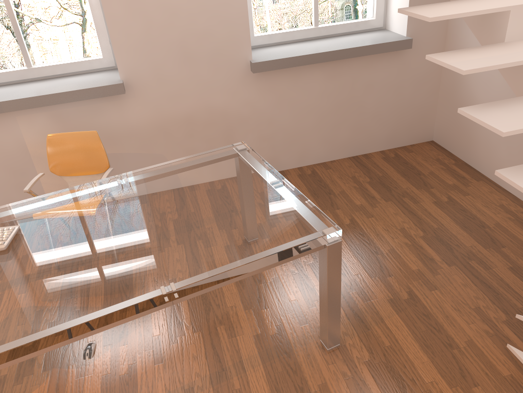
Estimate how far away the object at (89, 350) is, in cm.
245.9
